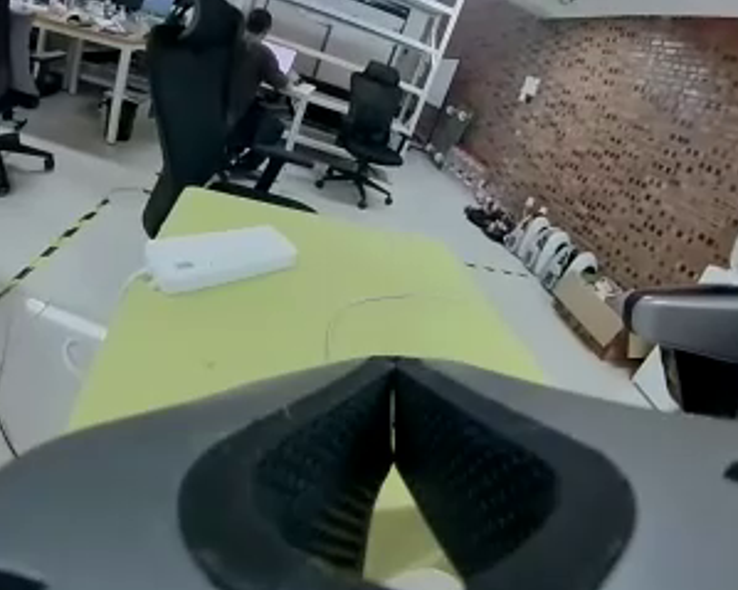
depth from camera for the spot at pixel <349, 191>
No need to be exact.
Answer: about 308 cm
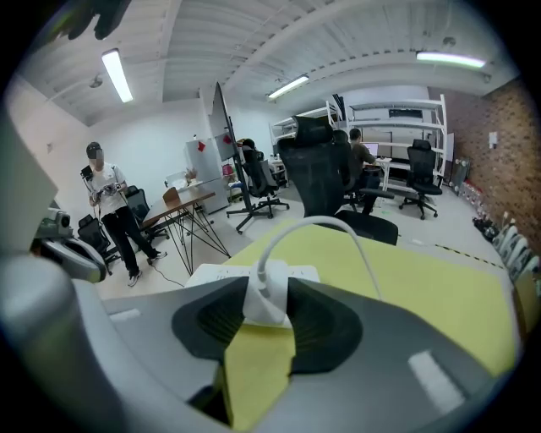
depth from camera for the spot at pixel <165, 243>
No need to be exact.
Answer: about 180 cm
